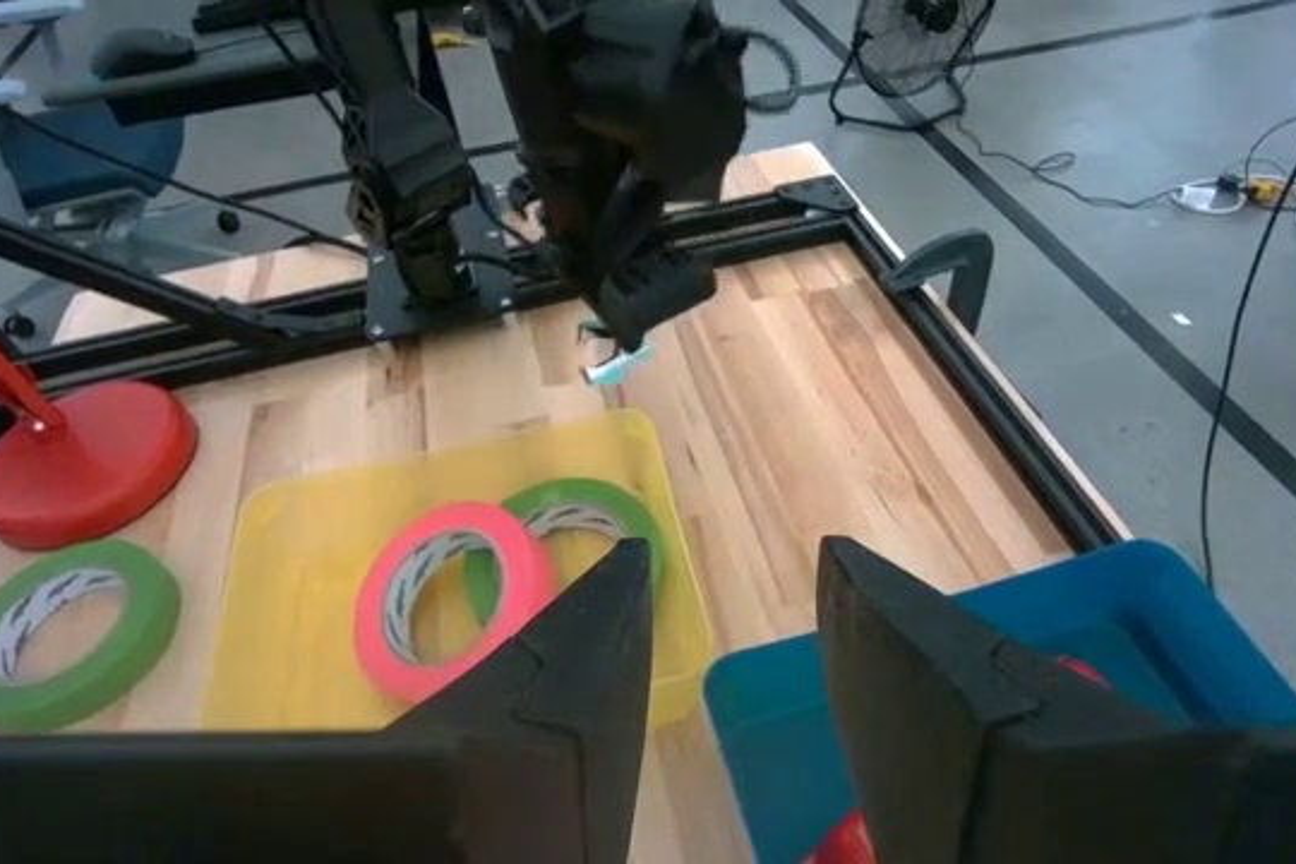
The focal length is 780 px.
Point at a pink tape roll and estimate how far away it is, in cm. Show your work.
Position in the image: (464, 526)
Opposite edges: (360, 658), (527, 529)
Size in pixels = √((527 − 360)² + (658 − 529)²) = 211 px
Physical size ≈ 11.6 cm
Depth = focal length × physical size ÷ size in pixels = 780 × 11.6 ÷ 211 = 42.9 cm
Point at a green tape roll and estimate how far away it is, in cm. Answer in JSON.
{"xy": [106, 565], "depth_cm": 50.1}
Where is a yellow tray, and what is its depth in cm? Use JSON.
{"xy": [320, 519], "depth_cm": 49.8}
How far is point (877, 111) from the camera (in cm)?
269.4
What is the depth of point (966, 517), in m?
0.50
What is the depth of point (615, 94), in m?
0.34
